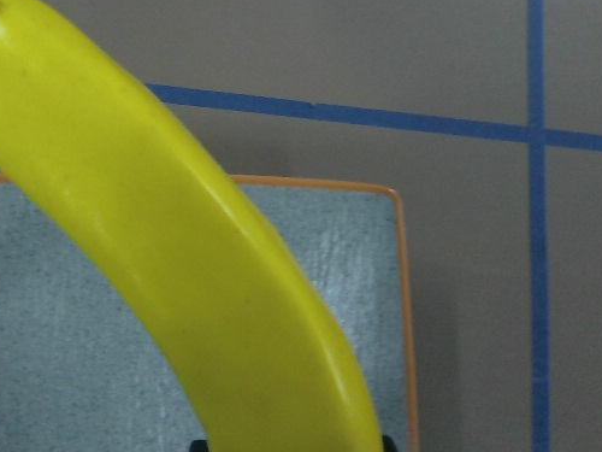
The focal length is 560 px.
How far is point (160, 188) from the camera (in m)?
0.12
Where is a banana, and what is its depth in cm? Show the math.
Pixel: (71, 127)
Endpoints: (87, 254), (209, 156)
Size in the image = √((209 − 87)² + (254 − 156)²) = 156 px
Real size ≈ 3.6 cm
Depth = focal length × real size / size in the image = 560 × 3.6 / 156 = 12.9 cm
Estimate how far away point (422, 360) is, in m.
0.31
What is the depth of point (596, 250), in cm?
32.6
